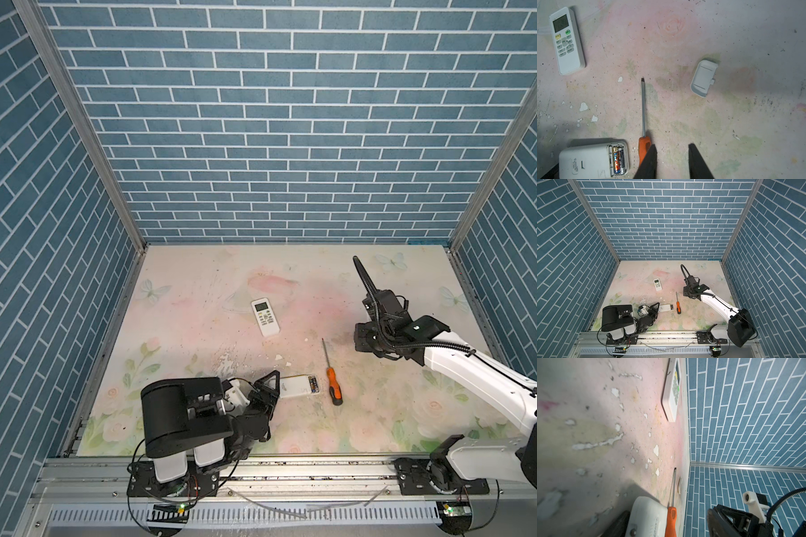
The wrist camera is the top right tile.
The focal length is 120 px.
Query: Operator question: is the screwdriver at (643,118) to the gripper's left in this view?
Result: yes
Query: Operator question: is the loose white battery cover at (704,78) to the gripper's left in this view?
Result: no
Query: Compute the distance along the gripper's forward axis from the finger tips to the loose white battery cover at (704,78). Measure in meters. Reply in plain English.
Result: The axial distance from the jaws to the loose white battery cover at (704,78) is 0.124m.
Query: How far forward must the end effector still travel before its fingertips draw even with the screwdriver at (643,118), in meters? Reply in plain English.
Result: The along-axis distance from the fingertips to the screwdriver at (643,118) works out to 0.105m.
